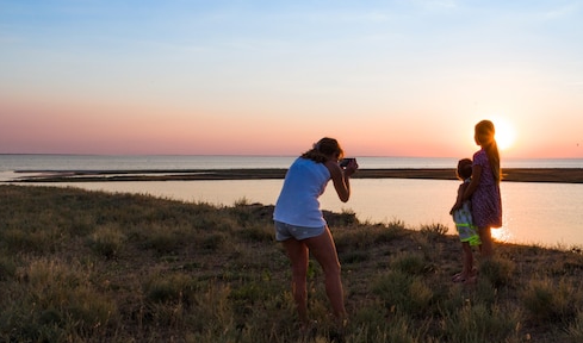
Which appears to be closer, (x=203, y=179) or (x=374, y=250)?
(x=374, y=250)

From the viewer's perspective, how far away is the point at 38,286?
21.1 feet

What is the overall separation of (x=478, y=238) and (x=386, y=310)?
8.14 feet

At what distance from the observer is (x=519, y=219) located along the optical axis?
72.0 feet

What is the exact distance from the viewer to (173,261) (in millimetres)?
9670

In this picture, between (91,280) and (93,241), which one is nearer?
(91,280)

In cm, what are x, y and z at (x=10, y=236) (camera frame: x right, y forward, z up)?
(-569, 1057, -132)

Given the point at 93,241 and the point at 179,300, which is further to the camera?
the point at 93,241

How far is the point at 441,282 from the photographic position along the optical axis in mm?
7347

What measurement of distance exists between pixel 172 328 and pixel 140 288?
1.63m

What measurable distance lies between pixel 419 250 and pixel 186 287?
4695 millimetres

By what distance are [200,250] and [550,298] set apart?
22.4 feet

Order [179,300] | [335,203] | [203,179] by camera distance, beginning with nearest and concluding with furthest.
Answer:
[179,300], [335,203], [203,179]

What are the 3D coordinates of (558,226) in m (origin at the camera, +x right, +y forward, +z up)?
(9.90, 19.40, -2.06)

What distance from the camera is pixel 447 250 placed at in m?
9.92

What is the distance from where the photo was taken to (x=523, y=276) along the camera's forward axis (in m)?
7.61

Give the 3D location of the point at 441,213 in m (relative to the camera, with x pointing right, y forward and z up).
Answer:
(6.78, 23.60, -1.92)

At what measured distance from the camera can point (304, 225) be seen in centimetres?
495

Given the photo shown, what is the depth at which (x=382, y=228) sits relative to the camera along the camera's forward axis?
489 inches

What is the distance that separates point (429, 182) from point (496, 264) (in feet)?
158

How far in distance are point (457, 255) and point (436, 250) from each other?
0.38 meters

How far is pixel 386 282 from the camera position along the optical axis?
21.8 ft

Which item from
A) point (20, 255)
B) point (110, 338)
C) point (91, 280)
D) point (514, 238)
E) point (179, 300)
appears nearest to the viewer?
point (110, 338)
